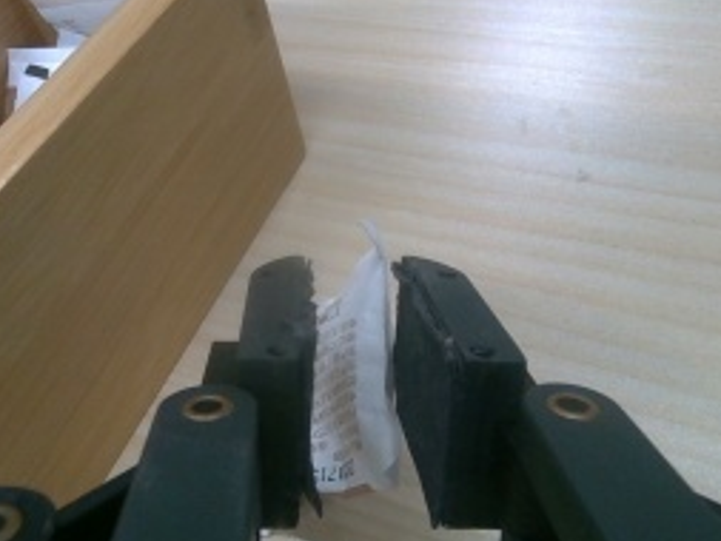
The distance between the lens and the wooden box at x=64, y=277 is 4.6 inches.
The camera is separated from point x=195, y=129 by 5.6 inches.
In this image, the depth of point x=346, y=18 is roughly 9.6 inches.
Of point x=511, y=103 and point x=232, y=163, the more remote from the camera is point x=511, y=103.
Measured point to point, point x=708, y=149 and the wooden box at x=64, y=277 are 6.7 inches apart.
